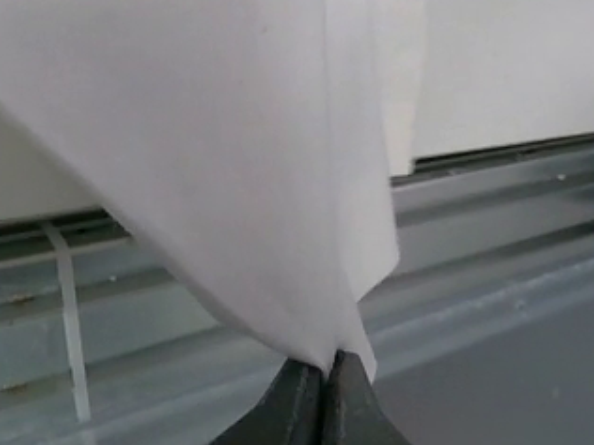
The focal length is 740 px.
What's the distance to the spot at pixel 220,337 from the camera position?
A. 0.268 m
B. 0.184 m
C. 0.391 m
A
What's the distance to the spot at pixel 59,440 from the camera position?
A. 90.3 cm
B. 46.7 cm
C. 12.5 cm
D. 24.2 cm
D
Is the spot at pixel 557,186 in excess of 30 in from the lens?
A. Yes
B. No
B
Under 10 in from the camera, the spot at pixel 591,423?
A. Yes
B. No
B
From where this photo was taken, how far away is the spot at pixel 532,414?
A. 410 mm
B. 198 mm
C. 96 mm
A
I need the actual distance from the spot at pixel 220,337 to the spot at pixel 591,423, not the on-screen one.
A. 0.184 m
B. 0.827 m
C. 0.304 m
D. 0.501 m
C
